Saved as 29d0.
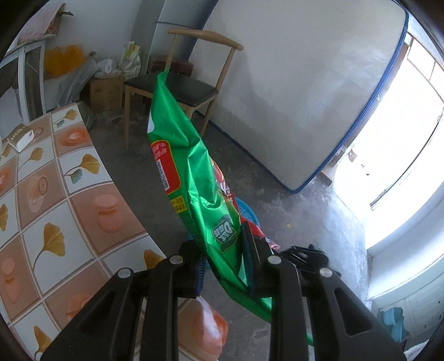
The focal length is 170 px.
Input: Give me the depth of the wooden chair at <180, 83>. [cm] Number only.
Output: 69.4
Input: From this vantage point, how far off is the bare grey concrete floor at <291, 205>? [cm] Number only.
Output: 102.8
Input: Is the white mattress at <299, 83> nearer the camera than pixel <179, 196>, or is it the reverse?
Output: pixel <179, 196>
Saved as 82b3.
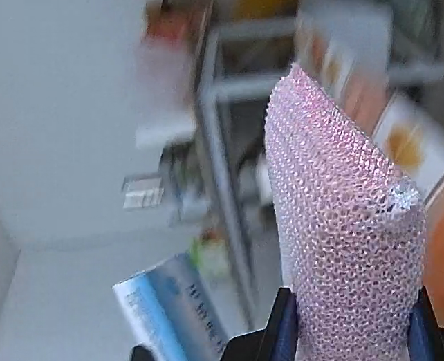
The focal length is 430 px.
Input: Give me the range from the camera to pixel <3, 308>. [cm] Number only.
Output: 295.6
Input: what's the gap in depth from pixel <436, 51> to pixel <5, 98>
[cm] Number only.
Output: 143.8
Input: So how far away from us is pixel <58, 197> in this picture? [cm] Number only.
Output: 300.6
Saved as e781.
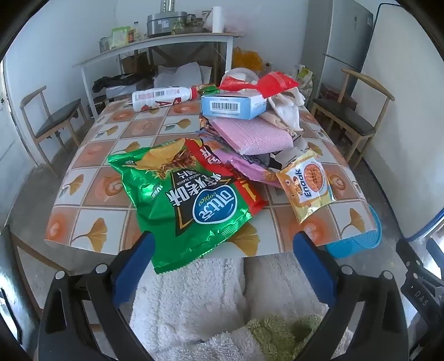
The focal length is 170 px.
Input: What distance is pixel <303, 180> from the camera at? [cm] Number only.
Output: 22.7
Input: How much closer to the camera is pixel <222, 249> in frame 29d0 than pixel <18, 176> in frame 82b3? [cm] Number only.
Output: 278.8
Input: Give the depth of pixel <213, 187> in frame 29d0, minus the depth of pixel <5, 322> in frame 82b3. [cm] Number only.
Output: -275.5
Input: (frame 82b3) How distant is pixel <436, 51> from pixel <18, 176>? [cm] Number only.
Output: 279.8
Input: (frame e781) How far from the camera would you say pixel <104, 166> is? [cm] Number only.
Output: 26.9
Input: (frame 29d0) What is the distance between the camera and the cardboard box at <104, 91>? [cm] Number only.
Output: 88.3
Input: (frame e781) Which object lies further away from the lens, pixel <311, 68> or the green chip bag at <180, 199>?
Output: pixel <311, 68>
